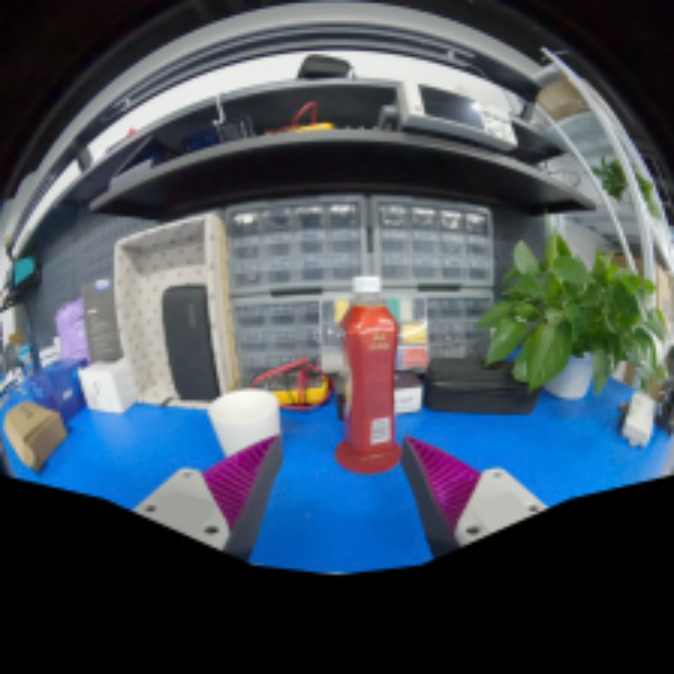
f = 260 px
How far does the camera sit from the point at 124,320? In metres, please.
Its depth is about 0.412 m.
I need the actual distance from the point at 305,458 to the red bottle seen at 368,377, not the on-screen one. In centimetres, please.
14.8 cm
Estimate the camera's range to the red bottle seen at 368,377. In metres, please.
Roughly 0.276 m.
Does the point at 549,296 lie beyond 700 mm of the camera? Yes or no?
No
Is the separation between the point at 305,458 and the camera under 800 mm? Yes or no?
Yes
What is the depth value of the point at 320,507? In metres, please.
Estimated at 0.235 m.
